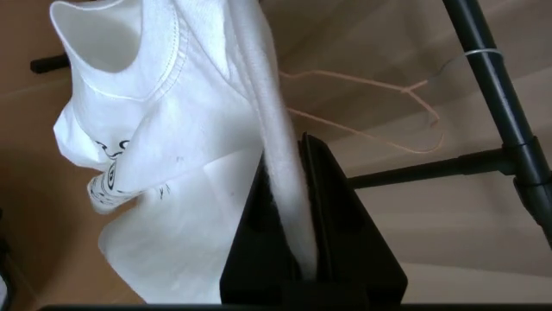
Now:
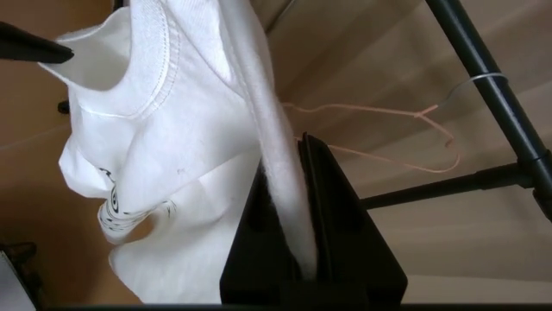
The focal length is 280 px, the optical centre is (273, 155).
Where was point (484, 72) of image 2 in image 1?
[479, 47]
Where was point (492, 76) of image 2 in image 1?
[487, 52]
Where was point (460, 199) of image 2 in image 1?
[440, 182]
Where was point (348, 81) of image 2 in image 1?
[337, 54]
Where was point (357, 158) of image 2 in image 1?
[341, 136]
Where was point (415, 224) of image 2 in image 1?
[394, 205]
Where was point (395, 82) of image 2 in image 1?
[386, 58]
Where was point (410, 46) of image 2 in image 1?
[404, 19]
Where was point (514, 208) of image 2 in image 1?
[491, 194]
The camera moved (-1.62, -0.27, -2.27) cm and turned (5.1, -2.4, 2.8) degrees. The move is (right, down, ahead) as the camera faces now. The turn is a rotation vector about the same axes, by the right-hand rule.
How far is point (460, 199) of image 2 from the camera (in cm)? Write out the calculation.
Same point in image 1: (440, 182)
Lens distortion: small
With the camera's turn undone = (440, 182) rotated by (-5.1, 2.4, -2.8) degrees = (460, 200)
Parallax in y = 200 - 199 = 1 px, too small to triangulate
Depth ≈ 57.1 cm
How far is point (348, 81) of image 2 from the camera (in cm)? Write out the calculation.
Same point in image 1: (337, 54)
Lens distortion: small
With the camera's turn undone = (337, 54) rotated by (-5.1, 2.4, -2.8) degrees = (343, 77)
Parallax in x = 343 - 348 = -5 px, too small to triangulate
Depth ≈ 63.9 cm
